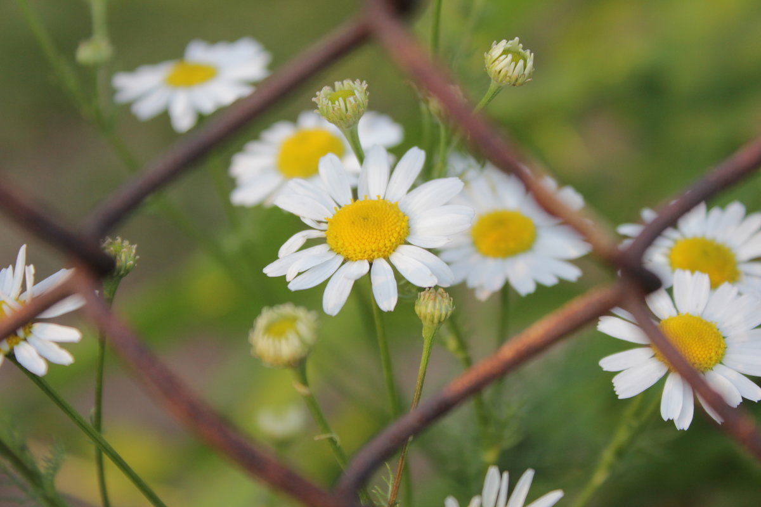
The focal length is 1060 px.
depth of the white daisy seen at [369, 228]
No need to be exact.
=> 17cm
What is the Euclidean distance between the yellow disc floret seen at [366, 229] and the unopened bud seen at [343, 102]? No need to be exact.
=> 2cm
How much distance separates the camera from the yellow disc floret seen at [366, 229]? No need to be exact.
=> 17cm
